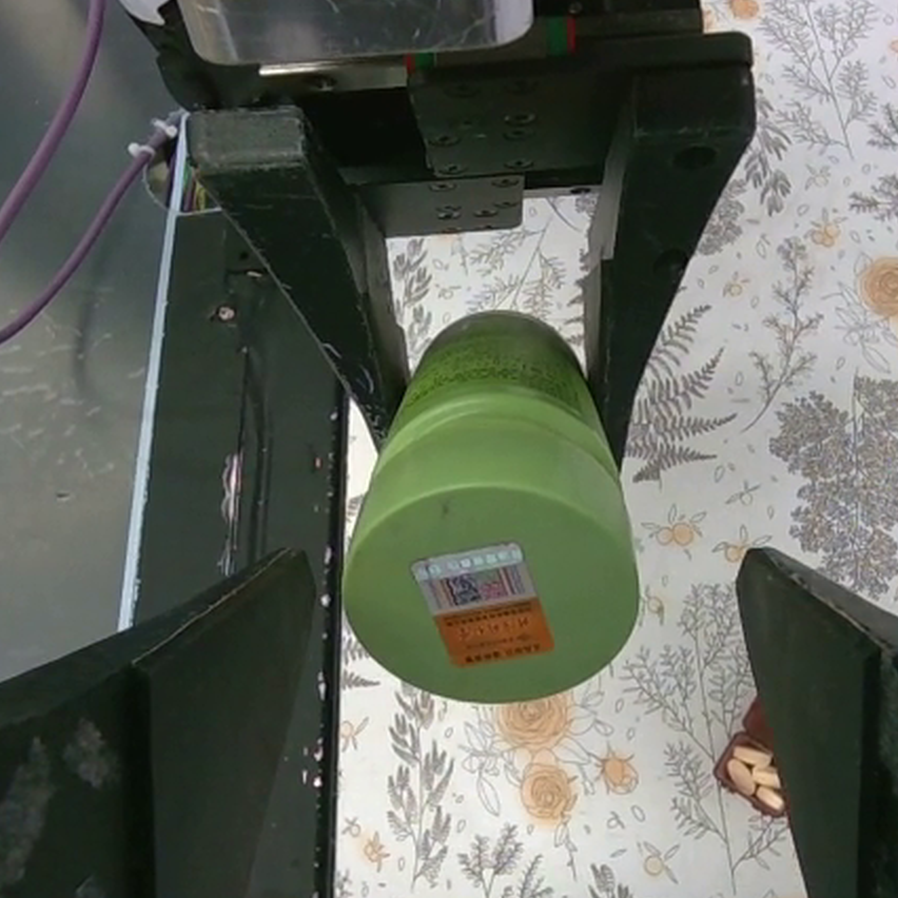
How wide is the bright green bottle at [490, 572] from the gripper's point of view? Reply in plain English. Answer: roughly 0.043 metres
